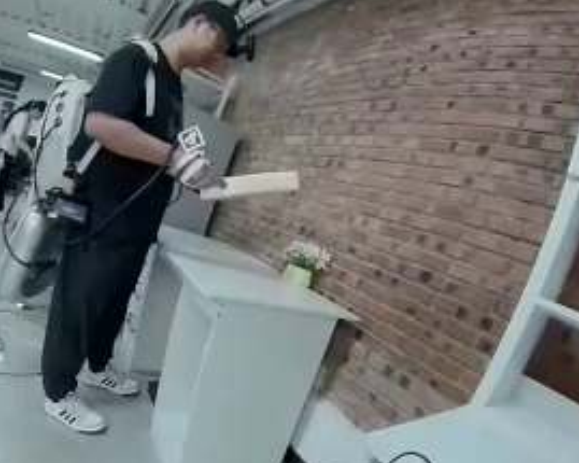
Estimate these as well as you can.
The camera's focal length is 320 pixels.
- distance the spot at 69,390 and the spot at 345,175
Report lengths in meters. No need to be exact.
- Roughly 1.45 m in a straight line.
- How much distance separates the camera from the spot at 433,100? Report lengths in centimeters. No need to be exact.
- Maybe 118 cm.
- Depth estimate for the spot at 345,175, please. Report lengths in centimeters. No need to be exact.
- 144 cm.
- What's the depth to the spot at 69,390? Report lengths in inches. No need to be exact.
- The camera is 41 in from the spot at 69,390.
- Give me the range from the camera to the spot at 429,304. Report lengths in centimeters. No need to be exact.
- It's about 96 cm away.
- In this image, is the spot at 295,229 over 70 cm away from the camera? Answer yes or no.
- yes
